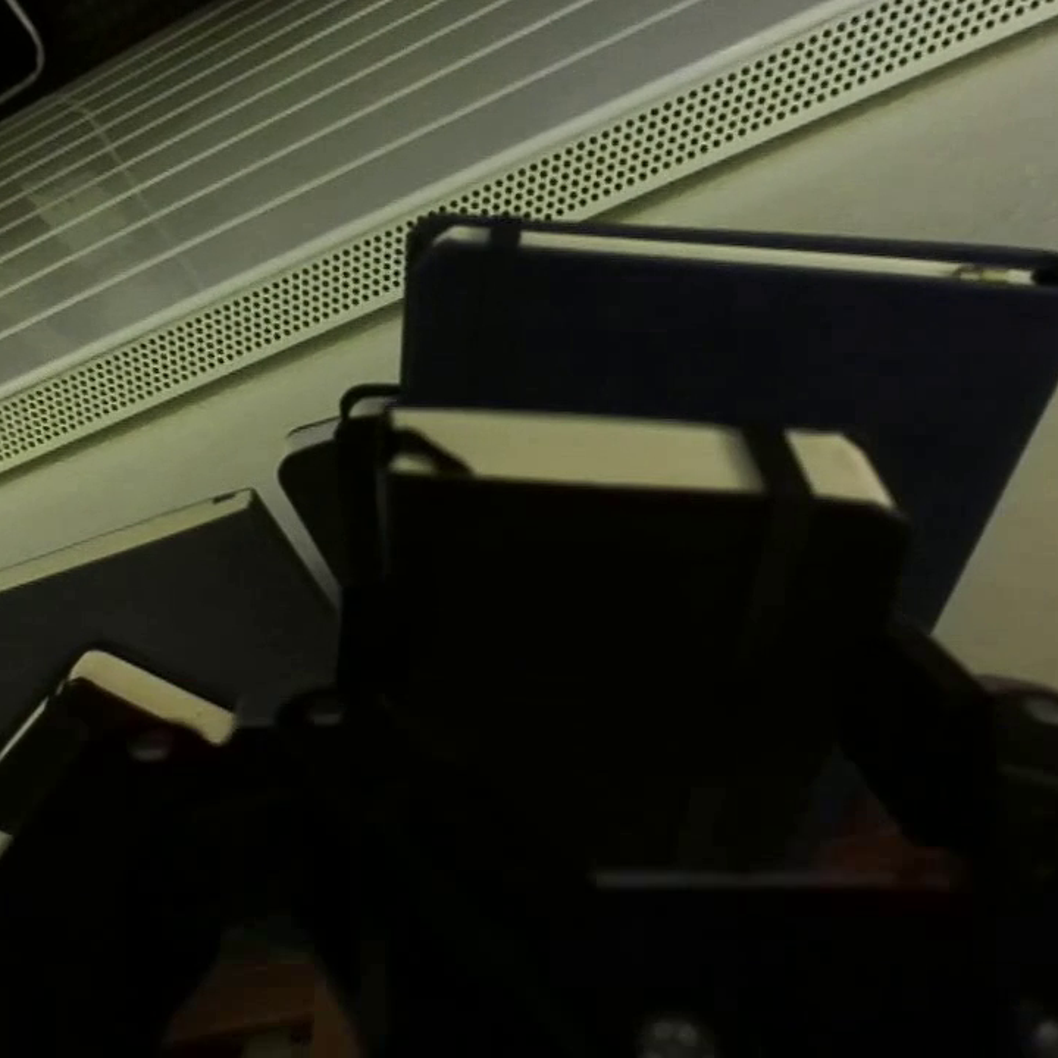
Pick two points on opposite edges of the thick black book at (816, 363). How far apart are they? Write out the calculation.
Actual size: about 13.3 cm
Edges: (473, 218), (1021, 450)
Size in the image = sqrt((1021 - 473)^2 + (450 - 218)^2) = 595 px
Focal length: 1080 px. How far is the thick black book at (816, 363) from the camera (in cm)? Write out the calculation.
Distance from the camera = focal length * actual size / size in the image = 1080 * 13.3 / 595 = 24.1 cm
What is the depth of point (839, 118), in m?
0.420
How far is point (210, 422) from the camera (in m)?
0.505
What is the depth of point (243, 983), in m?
0.432
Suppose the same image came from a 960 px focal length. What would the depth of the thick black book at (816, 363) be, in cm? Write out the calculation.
Distance from the camera = focal length * actual size / size in the image = 960 * 13.3 / 595 = 21.5 cm
